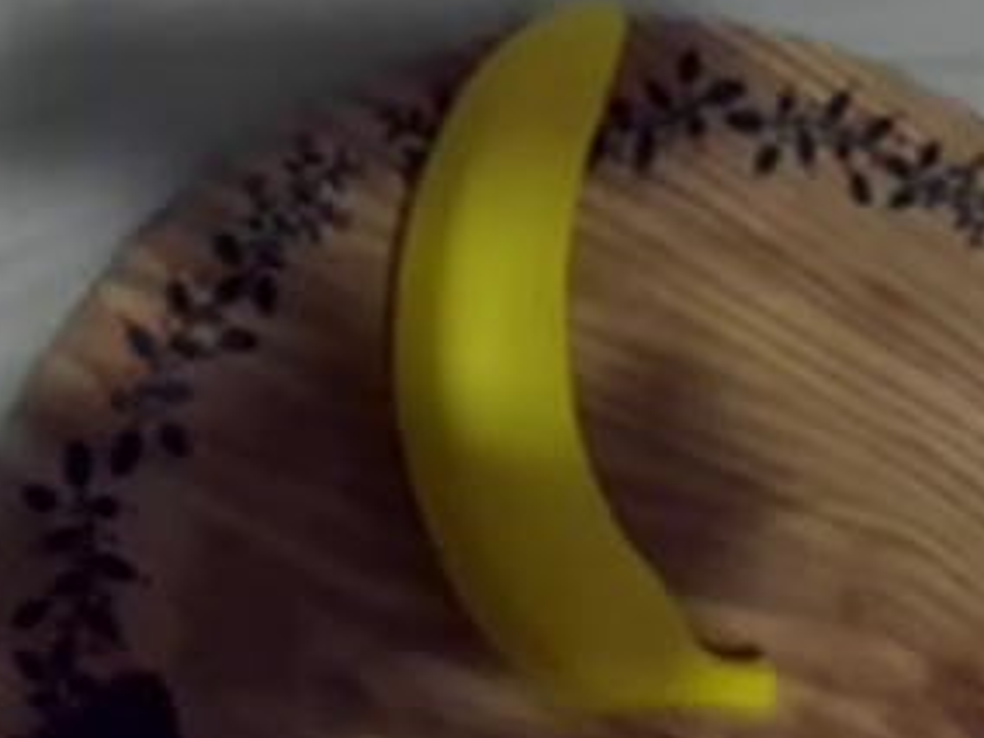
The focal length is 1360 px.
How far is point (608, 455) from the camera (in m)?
0.275
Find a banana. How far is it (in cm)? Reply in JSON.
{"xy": [500, 424], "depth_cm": 23.5}
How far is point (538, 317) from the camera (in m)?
0.237
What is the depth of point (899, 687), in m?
0.290
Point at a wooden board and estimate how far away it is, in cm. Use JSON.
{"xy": [937, 493], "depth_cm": 29.5}
